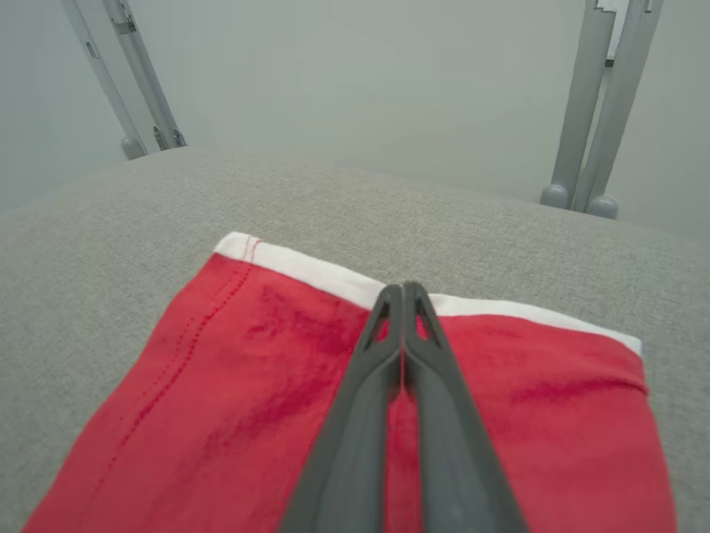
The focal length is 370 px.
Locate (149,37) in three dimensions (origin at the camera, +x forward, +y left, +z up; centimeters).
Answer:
(91.4, 50.7, 56.4)

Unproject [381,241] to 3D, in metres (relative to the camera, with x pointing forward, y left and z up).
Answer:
(0.245, -0.019, 0.017)

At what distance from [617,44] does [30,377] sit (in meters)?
0.616

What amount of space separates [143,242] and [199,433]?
212mm

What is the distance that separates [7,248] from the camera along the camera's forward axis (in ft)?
1.057

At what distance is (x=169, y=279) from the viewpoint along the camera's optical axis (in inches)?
9.46

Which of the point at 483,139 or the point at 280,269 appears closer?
the point at 280,269

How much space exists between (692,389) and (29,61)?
3.830 ft

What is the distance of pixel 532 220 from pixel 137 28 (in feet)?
3.605

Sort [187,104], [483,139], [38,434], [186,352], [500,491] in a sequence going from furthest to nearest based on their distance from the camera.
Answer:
[187,104] → [483,139] → [38,434] → [186,352] → [500,491]

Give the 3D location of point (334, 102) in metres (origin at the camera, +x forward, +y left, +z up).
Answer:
(0.703, 0.038, 0.316)

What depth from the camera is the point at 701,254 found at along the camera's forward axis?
206mm

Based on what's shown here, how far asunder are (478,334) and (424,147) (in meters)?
0.572

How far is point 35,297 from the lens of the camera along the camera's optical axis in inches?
9.92

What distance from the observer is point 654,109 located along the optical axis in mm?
404

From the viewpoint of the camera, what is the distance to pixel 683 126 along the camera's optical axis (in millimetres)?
395

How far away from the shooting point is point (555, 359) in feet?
0.383

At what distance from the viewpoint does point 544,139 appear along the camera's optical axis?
513 mm

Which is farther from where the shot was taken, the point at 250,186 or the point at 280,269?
the point at 250,186

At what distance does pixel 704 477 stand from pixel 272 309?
0.162 metres

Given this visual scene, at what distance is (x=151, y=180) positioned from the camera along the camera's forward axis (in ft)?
1.301

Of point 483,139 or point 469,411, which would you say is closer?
point 469,411

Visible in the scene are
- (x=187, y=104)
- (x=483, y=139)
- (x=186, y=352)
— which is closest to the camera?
(x=186, y=352)
